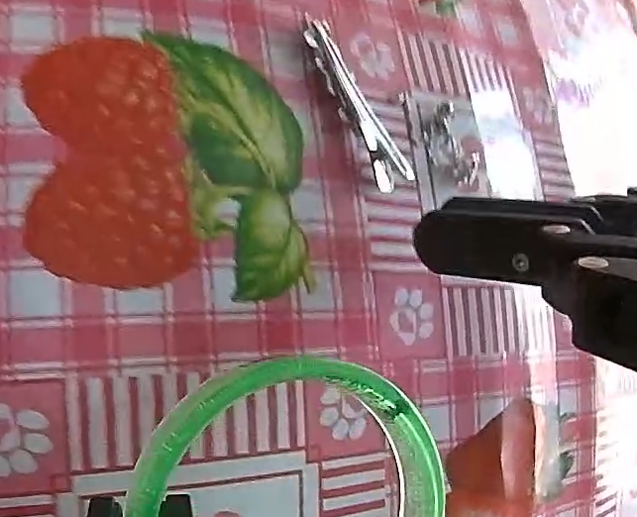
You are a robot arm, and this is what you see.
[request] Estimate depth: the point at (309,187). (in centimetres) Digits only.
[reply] 20.0
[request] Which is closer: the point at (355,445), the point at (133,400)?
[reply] point at (133,400)
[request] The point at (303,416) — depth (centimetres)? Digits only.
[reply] 18.1
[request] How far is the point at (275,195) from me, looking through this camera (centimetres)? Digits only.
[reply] 19.3
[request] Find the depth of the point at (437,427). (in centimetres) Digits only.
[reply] 21.1
